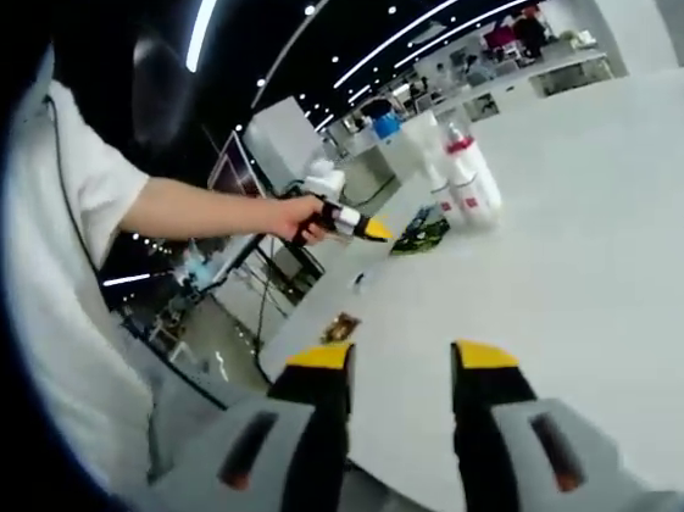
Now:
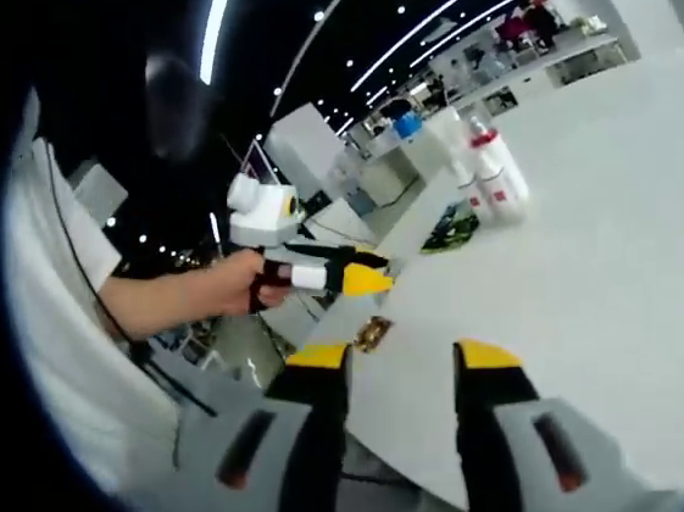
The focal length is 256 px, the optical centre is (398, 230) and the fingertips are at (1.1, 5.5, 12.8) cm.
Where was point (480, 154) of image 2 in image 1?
[455, 160]
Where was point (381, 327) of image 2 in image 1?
[347, 325]
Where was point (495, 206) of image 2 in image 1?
[467, 212]
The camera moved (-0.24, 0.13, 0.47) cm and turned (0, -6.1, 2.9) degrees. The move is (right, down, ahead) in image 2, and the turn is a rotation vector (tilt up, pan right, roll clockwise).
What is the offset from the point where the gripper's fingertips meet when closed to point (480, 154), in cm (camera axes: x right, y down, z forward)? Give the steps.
Match in image 1: (455, 160)
Lens distortion: small
With the camera's turn undone = (455, 160) rotated by (0, 6.1, -2.9) degrees = (481, 154)
Disparity in x = 481 - 480 = 1 px, too small to triangulate
Estimated depth ≈ 31.8 cm
Right of the camera ≈ 10.9 cm
Down from the camera ≈ -10.2 cm
Offset = (right, down, depth) - fingertips = (10.9, -10.2, 31.8) - (1.1, 5.5, 12.8) = (9.8, -15.7, 19.0) cm
Is that point where the fingertips would close? no
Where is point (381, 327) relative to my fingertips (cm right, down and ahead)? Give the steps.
Match in image 1: (347, 325)
Lens distortion: small
With the camera's turn undone = (347, 325) rotated by (0, 6.1, -2.9) degrees = (380, 325)
Disparity in y = 325 - 327 = -2 px, too small to triangulate
Estimated depth ≈ 35.3 cm
Right of the camera ≈ -2.6 cm
Down from the camera ≈ 14.1 cm
Offset = (right, down, depth) - fingertips = (-2.6, 14.1, 35.3) - (1.1, 5.5, 12.8) = (-3.7, 8.6, 22.5) cm
Is that point where the fingertips would close? no
